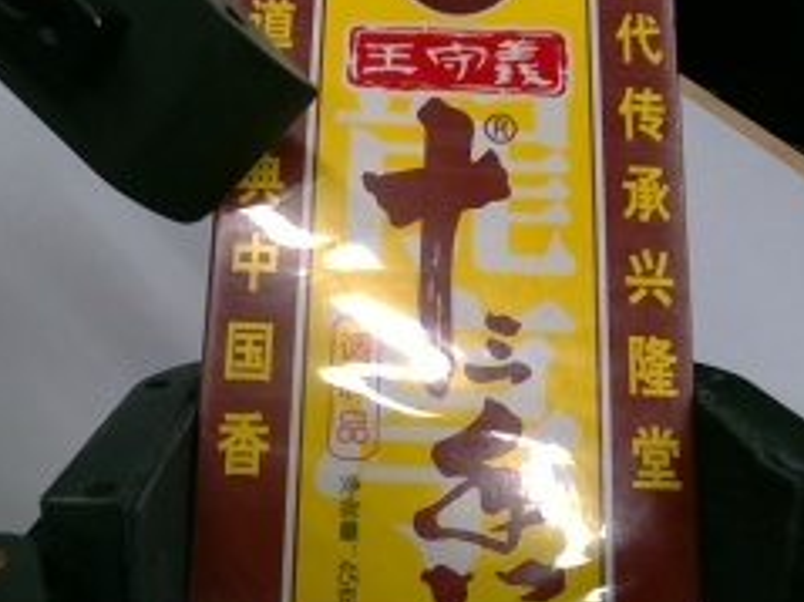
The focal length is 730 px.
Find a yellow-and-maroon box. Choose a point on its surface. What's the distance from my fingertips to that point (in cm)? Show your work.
Where the fingertips would meet: at (430, 399), depth ≈ 11.2 cm
Yellow-and-maroon box: at (449, 462), depth ≈ 7.7 cm
Forward = object depth - fingertip depth = 7.7 - 11.2 = -3.5 cm
Right of the fingertips ≈ -0.1 cm
Down from the fingertips ≈ 0.5 cm
Straight-line distance = sqrt(forward^2 + right^2 + down^2) = sqrt((-3.5)^2 + (-0.1)^2 + 0.5^2) = 3.5 cm
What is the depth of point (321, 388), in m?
0.08
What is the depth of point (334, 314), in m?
0.08
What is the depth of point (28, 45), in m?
0.08
